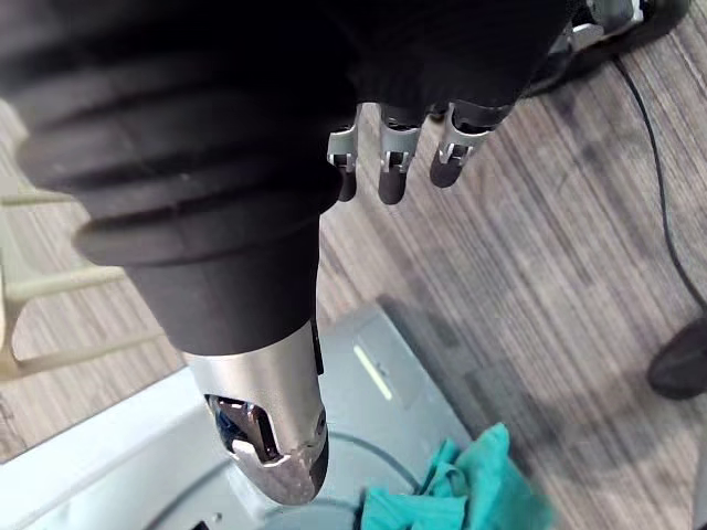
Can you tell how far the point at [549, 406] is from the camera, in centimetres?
About 51.4cm.
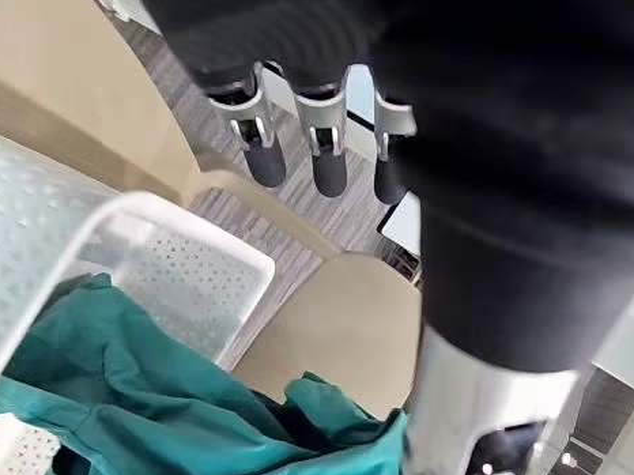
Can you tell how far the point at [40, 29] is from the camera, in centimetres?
About 27.2cm.
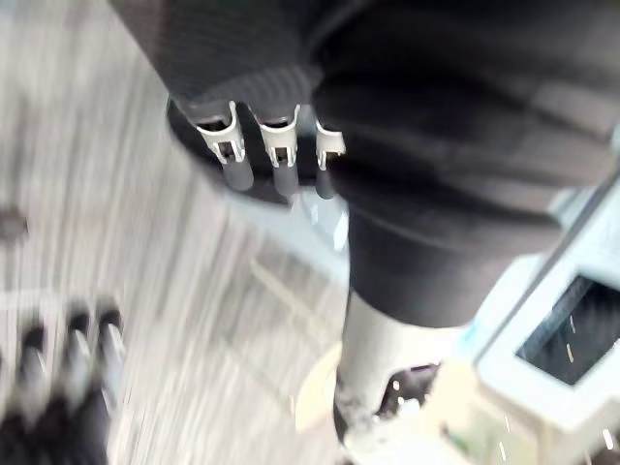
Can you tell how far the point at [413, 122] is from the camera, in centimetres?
About 7.4cm.
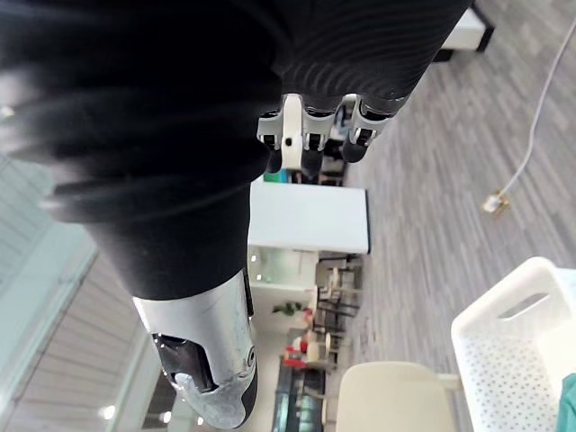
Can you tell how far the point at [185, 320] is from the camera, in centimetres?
About 6.9cm.
